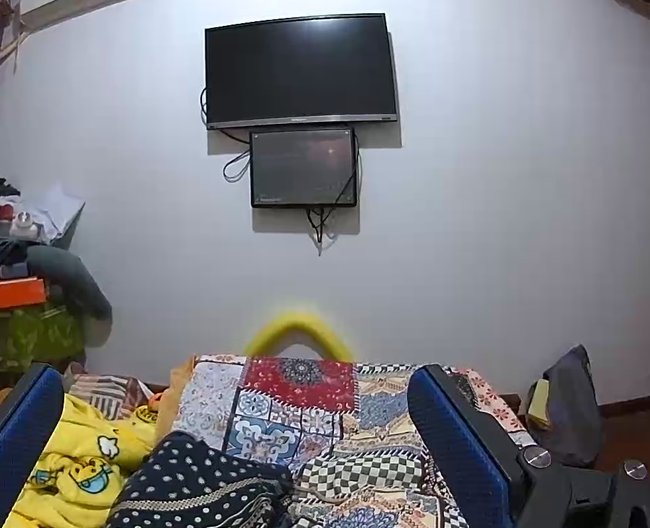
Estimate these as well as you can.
Input: Please identify which of the spot at pixel 299,152 and the spot at pixel 266,423 is nearest the camera. Use a full sentence.
Output: Of the spot at pixel 299,152 and the spot at pixel 266,423, the one in front from the camera's view is the spot at pixel 266,423.
Input: What's the spatial distance between the spot at pixel 299,152 and the spot at pixel 196,157? Answer in feet. Use a full sentence.
Output: A straight line from the spot at pixel 299,152 to the spot at pixel 196,157 would be 1.4 ft long.
Input: The spot at pixel 165,250 is how far from the camera? Answer in feet. Use a full sentence.
Output: The depth at the spot at pixel 165,250 is 5.0 ft.
Input: depth of the spot at pixel 503,2
Answer in feet. Use a full sentence.
Output: As far as I can tell, the spot at pixel 503,2 is 4.4 ft from the camera.
Input: How far away does the spot at pixel 114,290 sit from the point where this was shot? Answer in feet. Use a full sentence.
Output: The image puts the spot at pixel 114,290 at a depth of 5.1 ft.
